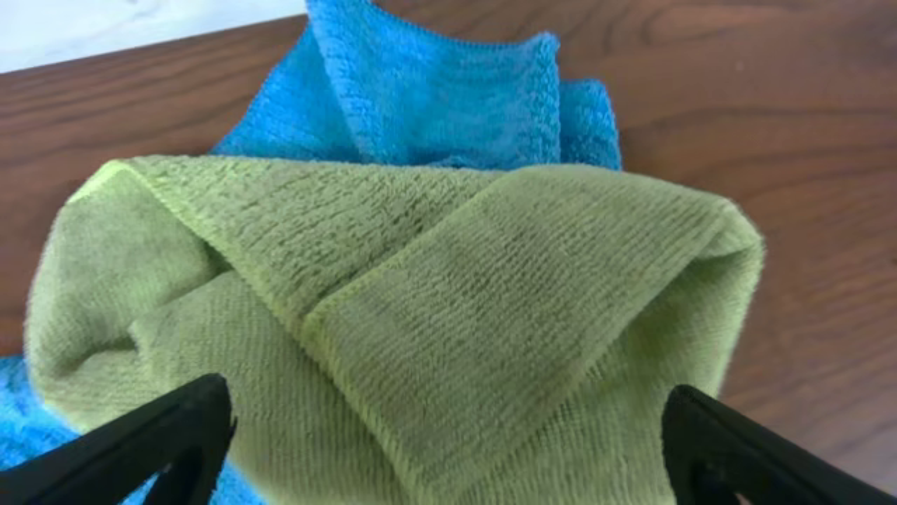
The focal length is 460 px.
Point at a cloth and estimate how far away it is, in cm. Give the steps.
Location: (384, 93)
Edge pixels: (270, 76), (607, 96)
Apparent size = √((607 - 270)² + (96 - 76)²) = 338 px
Physical size ≈ 13.6 cm
Depth = focal length × physical size / apparent size = 460 × 13.6 / 338 = 18.5 cm
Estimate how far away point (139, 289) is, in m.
0.143
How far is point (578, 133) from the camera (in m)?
0.157
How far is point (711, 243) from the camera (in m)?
0.115
